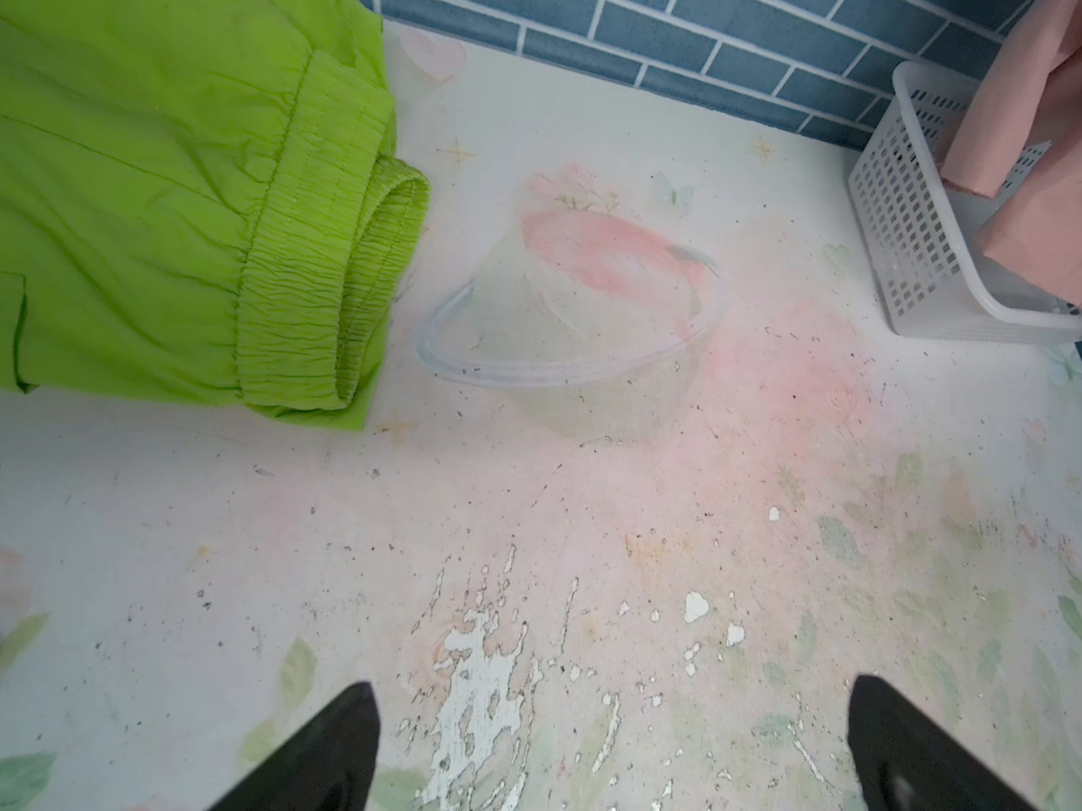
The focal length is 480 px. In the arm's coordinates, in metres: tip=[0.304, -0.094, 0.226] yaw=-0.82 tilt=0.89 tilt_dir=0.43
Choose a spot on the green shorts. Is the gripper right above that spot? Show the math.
Green shorts: at (132, 177)
Spot straight below the gripper: (470, 647)
Offset right in the image ≈ -0.191 m
Offset up in the image ≈ 0.208 m
Image right, in the arm's axes = (cos(yaw), sin(yaw)) = (cos(-0.82), sin(-0.82)) = (0.682, -0.731)
Image up, in the arm's axes = (-sin(yaw), cos(yaw)) = (0.731, 0.682)
Move = offset right × image right + offset up × image up = -0.191 × (0.682, -0.731) + 0.208 × (0.731, 0.682) = (0.022, 0.281) m
New position = tip + move = (0.304, -0.094) + (0.022, 0.281) = (0.326, 0.187) m
Length of the move = √(0.022² + 0.281²) = 0.282 m
Lined up (within 0.02 m)? 0.282 ≥ 0.02, so no
